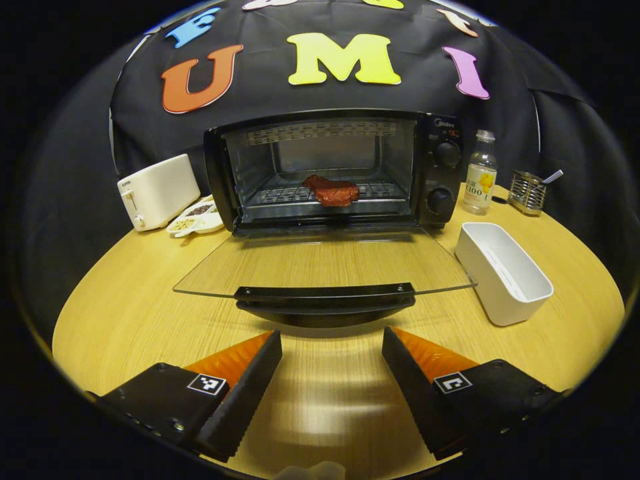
In this image, the depth of the spot at pixel 415,208 is roughly 0.253 meters.
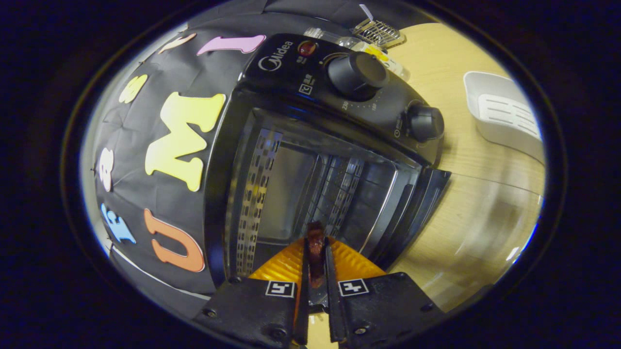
In this image, the depth of the spot at pixel 289,279 is roughly 0.070 meters.
